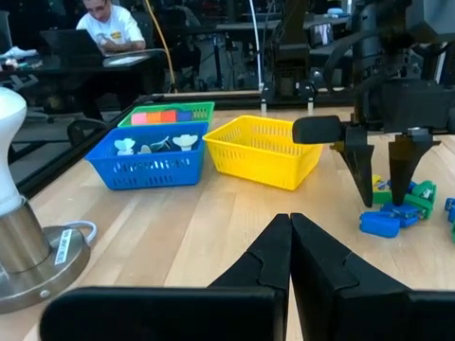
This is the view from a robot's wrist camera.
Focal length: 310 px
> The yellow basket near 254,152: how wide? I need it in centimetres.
About 16.2 centimeters.
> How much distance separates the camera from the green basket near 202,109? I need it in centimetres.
About 58.5 centimeters.
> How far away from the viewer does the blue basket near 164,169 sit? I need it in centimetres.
About 40.9 centimeters.
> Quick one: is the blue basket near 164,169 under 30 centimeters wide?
Yes.
